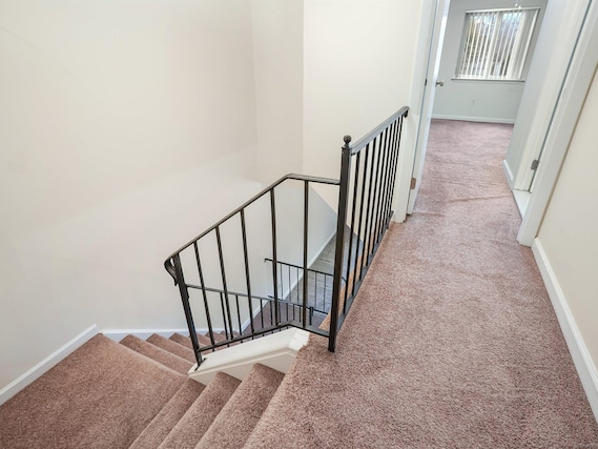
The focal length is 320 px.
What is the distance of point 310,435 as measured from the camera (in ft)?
3.57

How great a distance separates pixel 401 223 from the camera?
8.41 ft

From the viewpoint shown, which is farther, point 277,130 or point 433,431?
point 277,130

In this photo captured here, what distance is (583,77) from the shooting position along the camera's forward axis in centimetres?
172

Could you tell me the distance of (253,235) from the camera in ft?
12.6

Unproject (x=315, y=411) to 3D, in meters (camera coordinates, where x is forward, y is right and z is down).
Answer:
(1.16, 0.06, 0.67)

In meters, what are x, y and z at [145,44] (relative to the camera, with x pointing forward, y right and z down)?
(2.06, -0.99, -1.16)

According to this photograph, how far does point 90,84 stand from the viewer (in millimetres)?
1804

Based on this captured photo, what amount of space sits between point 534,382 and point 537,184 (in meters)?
1.28

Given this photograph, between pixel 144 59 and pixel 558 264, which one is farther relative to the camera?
pixel 144 59

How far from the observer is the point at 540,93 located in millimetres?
2765

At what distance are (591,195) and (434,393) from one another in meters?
1.19

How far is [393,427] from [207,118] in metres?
2.53

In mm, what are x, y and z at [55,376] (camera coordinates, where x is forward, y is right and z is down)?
(1984, -1523, 951)

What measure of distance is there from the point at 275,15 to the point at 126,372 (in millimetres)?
3196

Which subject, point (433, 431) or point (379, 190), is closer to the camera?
point (433, 431)

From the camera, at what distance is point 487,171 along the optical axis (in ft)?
12.0

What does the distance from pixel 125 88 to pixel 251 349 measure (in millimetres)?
1749

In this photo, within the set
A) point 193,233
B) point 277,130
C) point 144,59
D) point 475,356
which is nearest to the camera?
point 475,356

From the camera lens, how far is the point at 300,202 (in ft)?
15.5

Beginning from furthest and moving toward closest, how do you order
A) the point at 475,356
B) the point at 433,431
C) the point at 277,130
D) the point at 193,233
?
the point at 277,130, the point at 193,233, the point at 475,356, the point at 433,431

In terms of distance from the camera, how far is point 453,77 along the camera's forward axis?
6.35 m

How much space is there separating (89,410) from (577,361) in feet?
7.94
